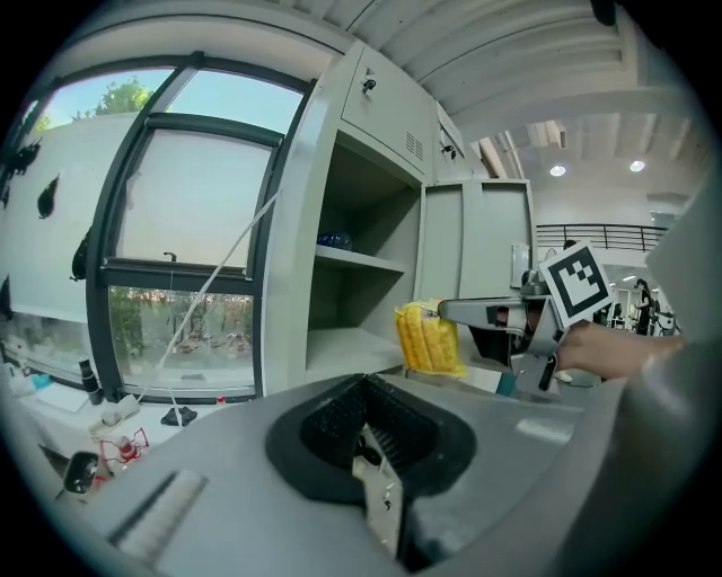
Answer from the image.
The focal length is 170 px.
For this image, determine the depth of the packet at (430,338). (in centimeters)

approximately 21.7 cm

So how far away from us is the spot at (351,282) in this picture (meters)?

approximately 0.642 m

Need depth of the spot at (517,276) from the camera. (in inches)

approximately 10.8 in

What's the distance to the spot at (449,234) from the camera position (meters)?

approximately 0.352 m

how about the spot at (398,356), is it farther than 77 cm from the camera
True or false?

false

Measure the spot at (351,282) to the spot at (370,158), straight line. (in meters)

approximately 0.424 m

